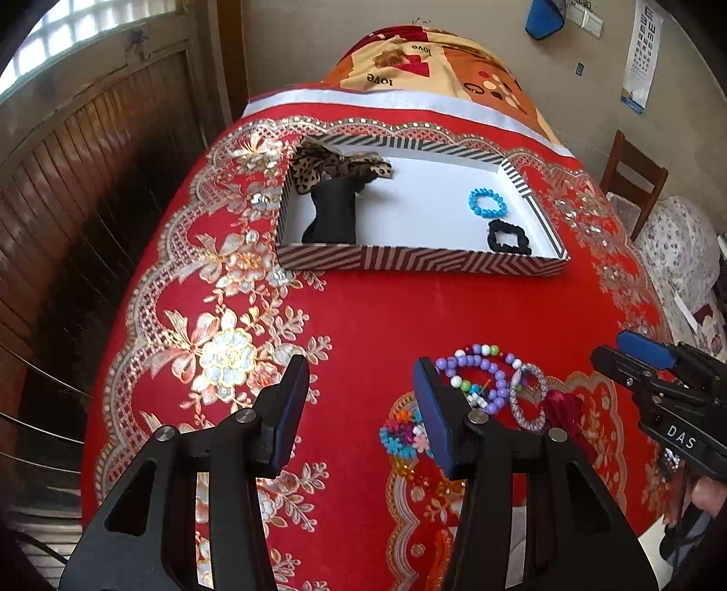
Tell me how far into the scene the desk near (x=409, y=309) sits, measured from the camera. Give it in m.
The desk near (x=409, y=309) has a depth from the camera of 0.252 meters.

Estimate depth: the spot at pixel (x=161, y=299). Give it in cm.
The range from the camera to the spot at pixel (x=161, y=299) is 23.8 centimeters.

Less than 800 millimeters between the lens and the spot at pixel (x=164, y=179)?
Yes.

